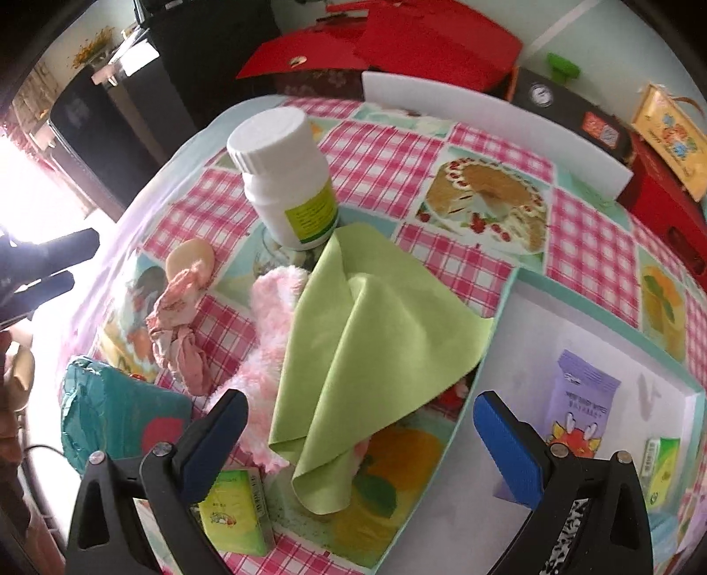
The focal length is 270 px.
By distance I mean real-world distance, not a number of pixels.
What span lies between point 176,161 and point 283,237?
0.286 metres

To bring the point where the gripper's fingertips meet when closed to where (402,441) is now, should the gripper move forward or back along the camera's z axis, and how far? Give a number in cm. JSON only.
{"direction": "forward", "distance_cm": 2.0}

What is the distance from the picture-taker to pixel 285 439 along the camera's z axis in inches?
4.46

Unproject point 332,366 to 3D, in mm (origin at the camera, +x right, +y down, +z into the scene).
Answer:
(-12, 26, 129)

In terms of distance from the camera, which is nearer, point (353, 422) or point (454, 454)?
point (353, 422)

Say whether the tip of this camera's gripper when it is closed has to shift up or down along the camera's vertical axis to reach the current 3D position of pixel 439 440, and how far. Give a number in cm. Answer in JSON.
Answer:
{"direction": "down", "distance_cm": 4.2}

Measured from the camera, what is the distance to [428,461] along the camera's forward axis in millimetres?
143

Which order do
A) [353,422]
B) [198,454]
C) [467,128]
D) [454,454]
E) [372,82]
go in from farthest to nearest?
[372,82]
[467,128]
[454,454]
[353,422]
[198,454]

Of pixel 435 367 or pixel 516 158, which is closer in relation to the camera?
pixel 435 367

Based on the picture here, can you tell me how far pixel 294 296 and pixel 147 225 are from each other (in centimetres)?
24.5

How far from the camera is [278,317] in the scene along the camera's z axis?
0.544ft

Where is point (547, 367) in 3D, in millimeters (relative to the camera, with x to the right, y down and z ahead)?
(129, 38, 151)

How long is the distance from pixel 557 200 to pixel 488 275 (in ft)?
0.437

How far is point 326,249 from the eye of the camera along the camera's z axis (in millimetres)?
169

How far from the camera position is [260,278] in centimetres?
18.0

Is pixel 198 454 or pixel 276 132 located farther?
pixel 276 132

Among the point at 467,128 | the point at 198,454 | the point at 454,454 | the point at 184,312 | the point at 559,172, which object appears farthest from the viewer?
the point at 467,128

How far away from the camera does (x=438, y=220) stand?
20.4 centimetres

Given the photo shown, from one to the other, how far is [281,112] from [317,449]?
0.183 m

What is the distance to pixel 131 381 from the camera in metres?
0.115

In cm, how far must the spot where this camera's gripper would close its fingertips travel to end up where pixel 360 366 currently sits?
1.0

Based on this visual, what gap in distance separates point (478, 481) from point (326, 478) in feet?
0.316

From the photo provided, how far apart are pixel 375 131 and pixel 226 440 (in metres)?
0.306

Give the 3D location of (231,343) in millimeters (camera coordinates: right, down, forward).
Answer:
(-93, 24, 184)

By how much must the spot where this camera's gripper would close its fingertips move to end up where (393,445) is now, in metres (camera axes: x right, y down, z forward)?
(0.020, 0.044, 0.020)

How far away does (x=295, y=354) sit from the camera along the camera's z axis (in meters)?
0.134

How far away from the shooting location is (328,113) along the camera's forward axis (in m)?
0.276
